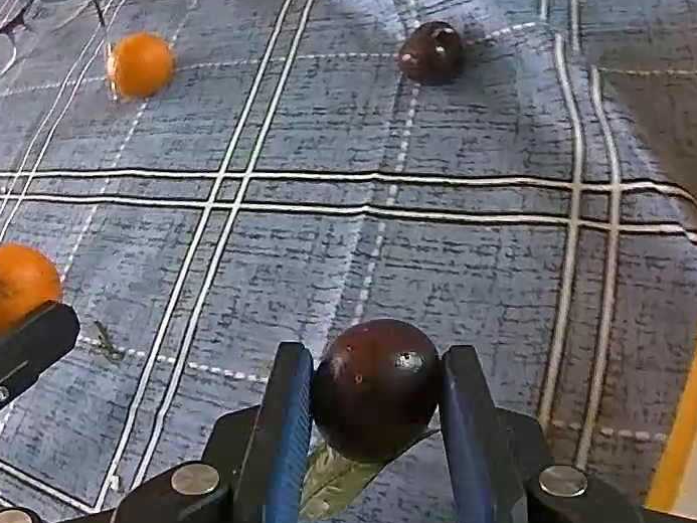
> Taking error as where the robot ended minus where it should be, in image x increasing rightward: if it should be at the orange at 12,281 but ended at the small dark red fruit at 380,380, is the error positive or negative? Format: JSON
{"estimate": "positive"}
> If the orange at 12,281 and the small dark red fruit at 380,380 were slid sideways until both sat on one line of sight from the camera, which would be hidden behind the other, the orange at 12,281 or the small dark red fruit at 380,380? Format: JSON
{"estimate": "the orange"}
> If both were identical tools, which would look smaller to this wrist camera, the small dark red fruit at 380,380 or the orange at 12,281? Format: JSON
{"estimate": "the orange"}
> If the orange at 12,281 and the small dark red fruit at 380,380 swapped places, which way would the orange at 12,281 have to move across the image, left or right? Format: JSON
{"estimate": "right"}
